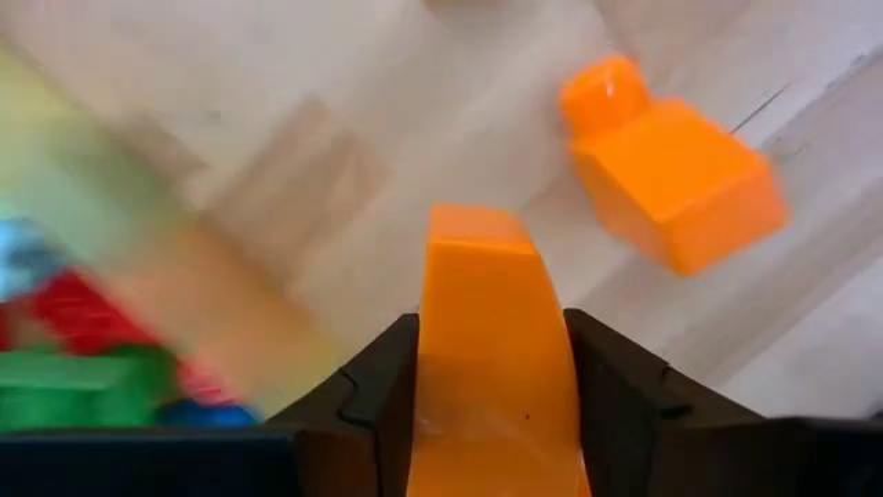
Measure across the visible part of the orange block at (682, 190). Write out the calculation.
Actual span ≈ 7.0 cm
Endpoints: (562, 105), (753, 241)
Apparent span = √((753 - 562)² + (241 - 105)²) = 234 px
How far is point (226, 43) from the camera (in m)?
0.157
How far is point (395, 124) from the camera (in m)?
0.166
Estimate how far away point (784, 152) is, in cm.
17.0
